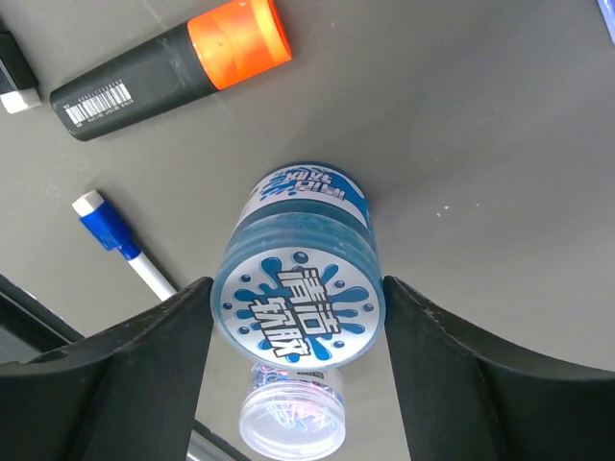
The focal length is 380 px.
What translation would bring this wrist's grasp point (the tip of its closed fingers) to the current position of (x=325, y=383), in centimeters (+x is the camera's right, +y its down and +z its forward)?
(1.3, 6.2, 5.6)

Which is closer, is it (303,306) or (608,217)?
(303,306)

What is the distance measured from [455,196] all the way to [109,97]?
16.3 cm

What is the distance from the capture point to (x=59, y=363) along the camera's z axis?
0.07 m

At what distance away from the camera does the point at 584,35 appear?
0.15m

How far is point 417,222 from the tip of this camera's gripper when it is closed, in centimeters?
7.9

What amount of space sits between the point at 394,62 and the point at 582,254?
14.5 centimetres

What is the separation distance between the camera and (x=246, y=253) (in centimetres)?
12.5

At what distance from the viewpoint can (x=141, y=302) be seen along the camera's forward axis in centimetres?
23.1

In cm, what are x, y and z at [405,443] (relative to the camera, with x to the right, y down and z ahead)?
(7.8, 16.7, 29.8)

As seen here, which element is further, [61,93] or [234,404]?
[234,404]

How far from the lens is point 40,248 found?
0.21 meters

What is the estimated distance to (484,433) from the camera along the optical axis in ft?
0.21

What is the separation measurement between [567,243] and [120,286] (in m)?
0.25

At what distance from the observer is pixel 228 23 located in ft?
0.45

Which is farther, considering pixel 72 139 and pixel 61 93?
pixel 72 139

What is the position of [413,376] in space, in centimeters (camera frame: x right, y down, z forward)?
(3.0, 4.0, 10.5)

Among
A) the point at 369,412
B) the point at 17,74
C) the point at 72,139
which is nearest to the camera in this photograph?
the point at 17,74

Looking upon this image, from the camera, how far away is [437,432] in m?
0.09

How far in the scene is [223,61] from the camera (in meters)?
0.14

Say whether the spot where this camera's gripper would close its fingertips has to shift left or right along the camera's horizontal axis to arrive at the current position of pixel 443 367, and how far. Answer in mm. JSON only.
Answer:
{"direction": "right", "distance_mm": 34}

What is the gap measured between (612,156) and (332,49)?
5.39 inches

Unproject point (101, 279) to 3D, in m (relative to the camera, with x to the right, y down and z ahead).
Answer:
(-0.123, 0.027, 0.223)

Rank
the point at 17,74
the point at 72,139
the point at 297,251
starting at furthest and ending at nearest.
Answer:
the point at 72,139, the point at 17,74, the point at 297,251

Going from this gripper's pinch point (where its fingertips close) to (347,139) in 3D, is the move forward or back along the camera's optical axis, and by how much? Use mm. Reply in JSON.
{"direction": "forward", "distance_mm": 23}

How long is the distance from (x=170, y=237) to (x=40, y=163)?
0.07m

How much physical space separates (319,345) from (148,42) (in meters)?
0.13
